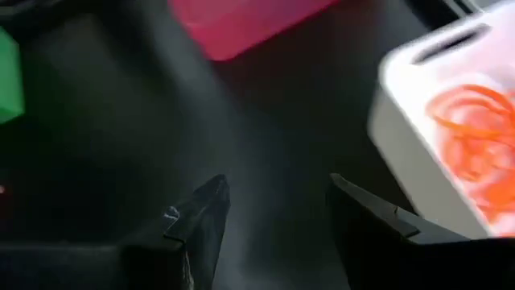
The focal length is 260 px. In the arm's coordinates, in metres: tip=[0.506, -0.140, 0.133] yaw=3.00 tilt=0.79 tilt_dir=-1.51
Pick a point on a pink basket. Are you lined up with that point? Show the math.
Pink basket: pixel (229, 24)
Spot straight below the gripper: (297, 223)
Error right in the image: about -0.050 m
Error up in the image: about 0.175 m
Image right, in the arm's axes = (cos(yaw), sin(yaw)) = (cos(3.00), sin(3.00)) = (-0.990, 0.141)
Image up, in the arm's axes = (-sin(yaw), cos(yaw)) = (-0.141, -0.990)
Move = error right * image right + error up * image up = -0.050 * (-0.990, 0.141) + 0.175 * (-0.141, -0.990) = (0.025, -0.180) m
Goal = tip + move = (0.506, -0.140) + (0.025, -0.180) = (0.531, -0.320) m
Distance to move = sqrt(0.025^2 + (-0.180)^2) = 0.182 m
Lined up (within 0.02 m)? 0.182 >= 0.02, so no
